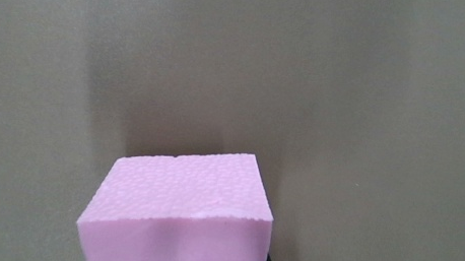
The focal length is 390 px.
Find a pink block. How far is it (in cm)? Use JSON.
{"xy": [176, 229], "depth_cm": 11.9}
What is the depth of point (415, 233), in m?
0.196
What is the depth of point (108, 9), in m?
0.173
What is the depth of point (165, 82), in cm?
17.9
